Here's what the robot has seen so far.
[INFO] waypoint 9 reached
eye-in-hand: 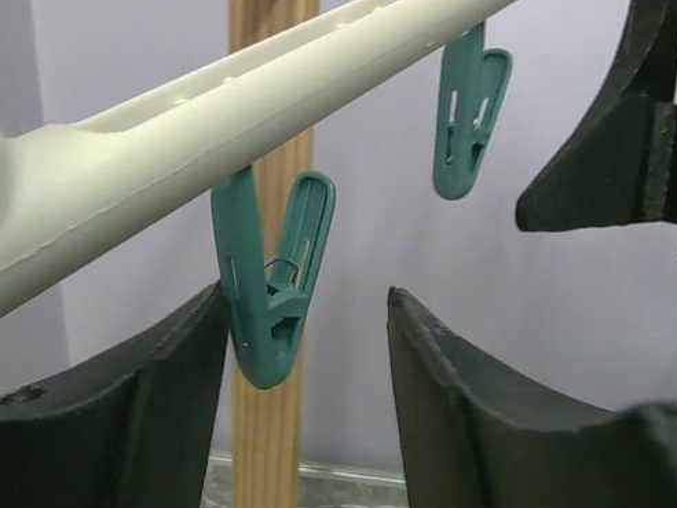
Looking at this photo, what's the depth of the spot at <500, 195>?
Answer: 0.611 metres.
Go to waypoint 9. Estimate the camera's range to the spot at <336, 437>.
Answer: 0.747 metres.
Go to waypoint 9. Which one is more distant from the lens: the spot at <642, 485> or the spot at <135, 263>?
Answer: The spot at <135, 263>.
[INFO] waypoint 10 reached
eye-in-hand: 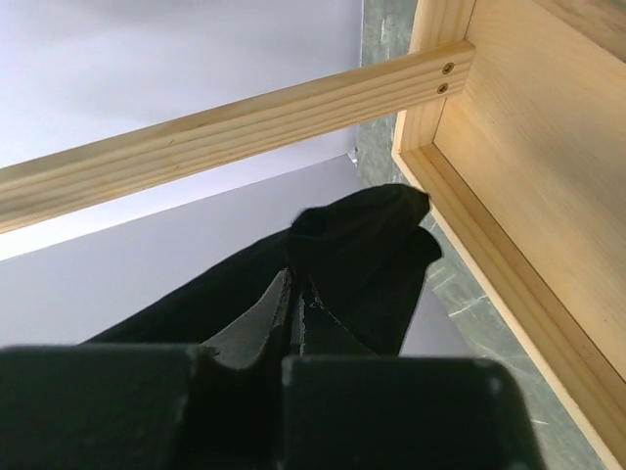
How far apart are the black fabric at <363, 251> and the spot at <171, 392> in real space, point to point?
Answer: 0.145 metres.
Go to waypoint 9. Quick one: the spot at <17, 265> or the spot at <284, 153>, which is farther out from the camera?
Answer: The spot at <284, 153>.
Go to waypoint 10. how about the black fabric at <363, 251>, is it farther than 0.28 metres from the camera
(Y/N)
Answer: N.
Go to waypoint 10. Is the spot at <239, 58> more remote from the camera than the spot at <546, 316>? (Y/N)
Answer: Y.
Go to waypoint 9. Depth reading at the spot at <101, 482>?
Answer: 0.068 metres.
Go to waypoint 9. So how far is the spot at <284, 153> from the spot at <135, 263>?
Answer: 0.447 metres.
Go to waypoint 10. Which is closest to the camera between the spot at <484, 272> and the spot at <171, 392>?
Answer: The spot at <171, 392>.
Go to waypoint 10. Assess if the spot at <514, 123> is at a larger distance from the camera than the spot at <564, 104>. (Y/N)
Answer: Y.
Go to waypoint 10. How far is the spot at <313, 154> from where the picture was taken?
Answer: 0.763 metres.
